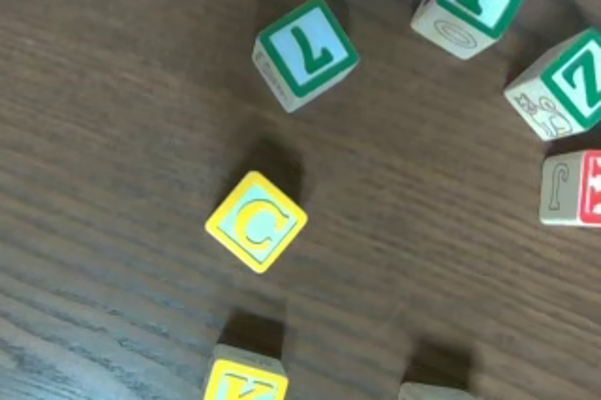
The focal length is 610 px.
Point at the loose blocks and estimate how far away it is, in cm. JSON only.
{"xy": [258, 226], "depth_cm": 23.7}
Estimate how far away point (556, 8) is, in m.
0.269
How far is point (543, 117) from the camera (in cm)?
25.7
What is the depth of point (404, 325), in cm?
27.3
